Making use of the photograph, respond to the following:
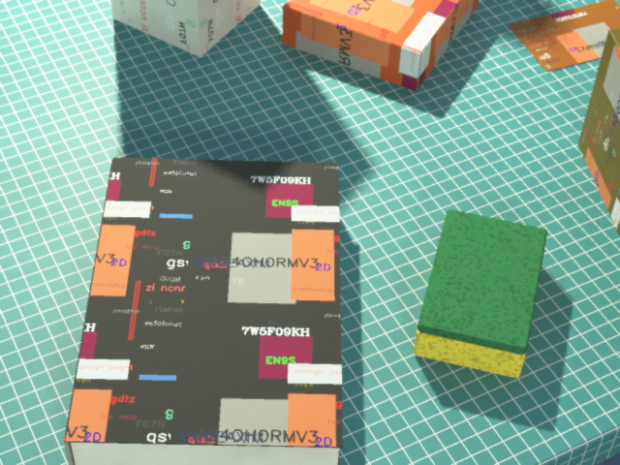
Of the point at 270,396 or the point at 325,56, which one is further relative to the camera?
the point at 325,56

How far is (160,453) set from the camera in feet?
1.84

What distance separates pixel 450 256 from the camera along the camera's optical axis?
644 mm

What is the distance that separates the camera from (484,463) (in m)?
0.59

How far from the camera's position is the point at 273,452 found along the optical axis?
1.840ft

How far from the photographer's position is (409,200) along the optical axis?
70.9 centimetres

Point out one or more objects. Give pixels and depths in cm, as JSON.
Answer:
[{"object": "book", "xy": [212, 318], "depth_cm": 60.2}]

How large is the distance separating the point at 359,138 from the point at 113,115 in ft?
0.51

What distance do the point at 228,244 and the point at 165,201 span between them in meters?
0.05

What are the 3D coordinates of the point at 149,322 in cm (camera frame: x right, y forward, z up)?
(-8.1, 59.9, -4.5)

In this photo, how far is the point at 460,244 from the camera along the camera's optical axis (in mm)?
650

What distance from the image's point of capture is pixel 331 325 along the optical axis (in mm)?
601

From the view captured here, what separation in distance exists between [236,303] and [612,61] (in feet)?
0.85

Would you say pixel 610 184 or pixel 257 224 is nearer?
pixel 257 224

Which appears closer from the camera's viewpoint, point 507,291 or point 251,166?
point 507,291

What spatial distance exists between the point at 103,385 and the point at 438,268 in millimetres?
189

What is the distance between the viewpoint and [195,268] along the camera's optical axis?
0.62 metres

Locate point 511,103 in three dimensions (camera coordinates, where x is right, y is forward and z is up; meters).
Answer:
(0.131, 0.771, 0.084)
